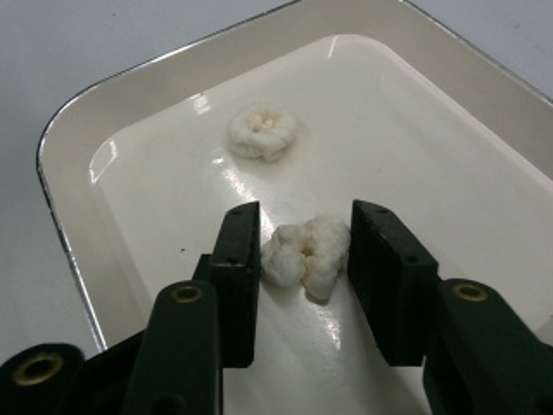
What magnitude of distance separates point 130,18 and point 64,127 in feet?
0.287

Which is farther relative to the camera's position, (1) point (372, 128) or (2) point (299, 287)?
(1) point (372, 128)

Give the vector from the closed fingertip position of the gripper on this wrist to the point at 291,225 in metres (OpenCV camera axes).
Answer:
(-0.004, -0.002, -0.020)

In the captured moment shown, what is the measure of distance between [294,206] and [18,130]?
11.7 cm

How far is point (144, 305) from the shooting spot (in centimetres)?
10.9

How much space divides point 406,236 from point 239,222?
0.119 ft

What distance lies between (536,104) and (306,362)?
0.109 meters

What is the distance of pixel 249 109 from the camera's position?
132 millimetres

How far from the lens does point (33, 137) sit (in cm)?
14.7

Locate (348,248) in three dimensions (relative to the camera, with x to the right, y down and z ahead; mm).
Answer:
(18, 10, 93)

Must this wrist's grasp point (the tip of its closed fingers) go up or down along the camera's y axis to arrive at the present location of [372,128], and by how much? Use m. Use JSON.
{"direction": "up", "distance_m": 0.035}

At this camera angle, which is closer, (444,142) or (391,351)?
(391,351)

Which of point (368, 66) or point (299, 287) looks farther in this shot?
point (368, 66)

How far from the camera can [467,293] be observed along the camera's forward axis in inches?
2.63

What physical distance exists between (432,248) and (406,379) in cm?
3.9

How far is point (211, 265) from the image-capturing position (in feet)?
0.228

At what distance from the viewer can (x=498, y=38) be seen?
16.5 centimetres

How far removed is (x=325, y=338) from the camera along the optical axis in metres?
0.101

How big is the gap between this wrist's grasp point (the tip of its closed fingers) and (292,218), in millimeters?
9

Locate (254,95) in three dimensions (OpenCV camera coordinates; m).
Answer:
(-0.009, -0.045, 0.150)

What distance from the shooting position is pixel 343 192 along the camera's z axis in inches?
4.90

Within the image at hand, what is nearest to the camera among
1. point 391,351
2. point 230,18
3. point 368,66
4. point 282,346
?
point 391,351

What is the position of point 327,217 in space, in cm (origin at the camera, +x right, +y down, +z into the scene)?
(1.3, 0.2, 9.5)

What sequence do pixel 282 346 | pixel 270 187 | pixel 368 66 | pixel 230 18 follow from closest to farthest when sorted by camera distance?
pixel 282 346, pixel 270 187, pixel 368 66, pixel 230 18

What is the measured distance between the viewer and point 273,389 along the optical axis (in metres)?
0.096

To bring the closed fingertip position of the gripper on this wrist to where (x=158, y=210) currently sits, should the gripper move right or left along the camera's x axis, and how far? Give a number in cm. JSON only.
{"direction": "left", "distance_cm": 4.7}

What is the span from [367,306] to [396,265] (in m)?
0.026
